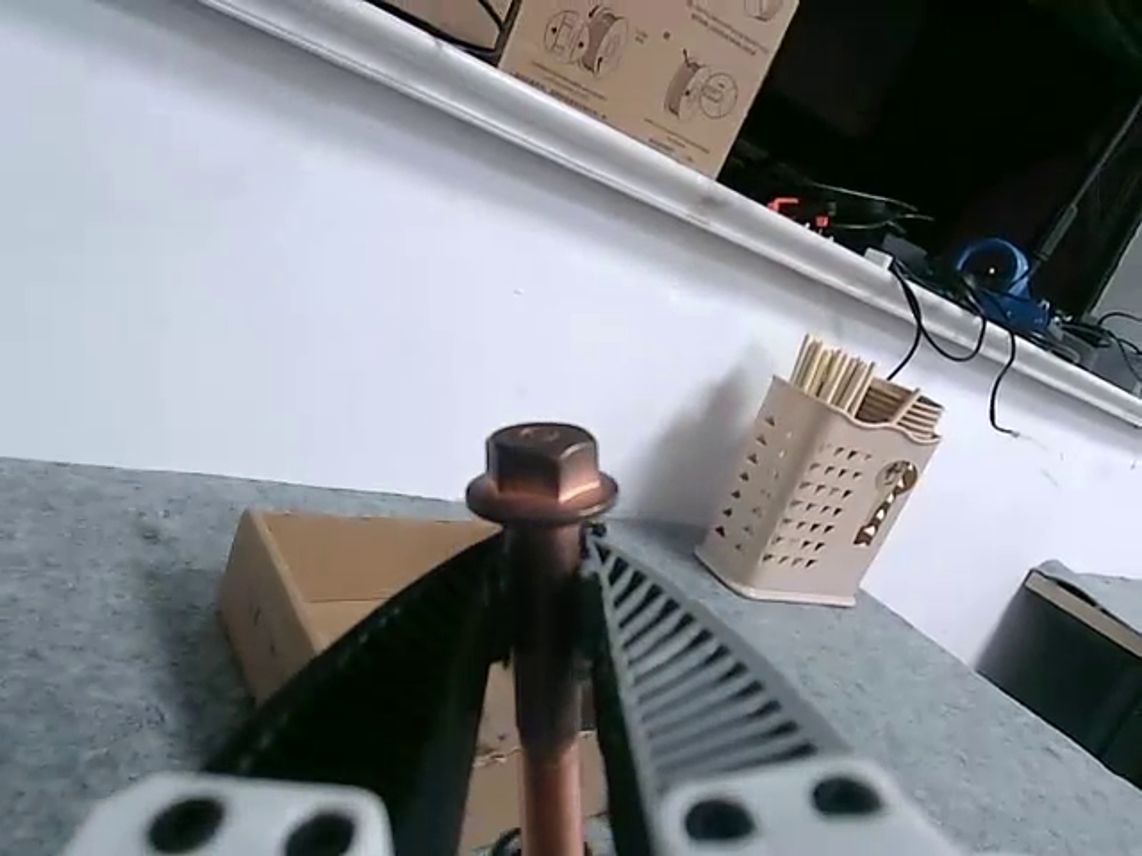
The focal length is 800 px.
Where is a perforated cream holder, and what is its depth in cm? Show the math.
Location: (821, 484)
Opposite edges: (768, 600), (872, 377)
Apparent size = sqrt((872 - 768)^2 + (600 - 377)^2) = 246 px
True size ≈ 19.4 cm
Depth = focal length * true size / apparent size = 800 * 19.4 / 246 = 63.1 cm
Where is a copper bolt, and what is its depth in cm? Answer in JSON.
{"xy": [541, 534], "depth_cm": 11.7}
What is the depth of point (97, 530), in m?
0.39
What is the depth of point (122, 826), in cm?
7.0
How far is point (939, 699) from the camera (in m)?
0.57
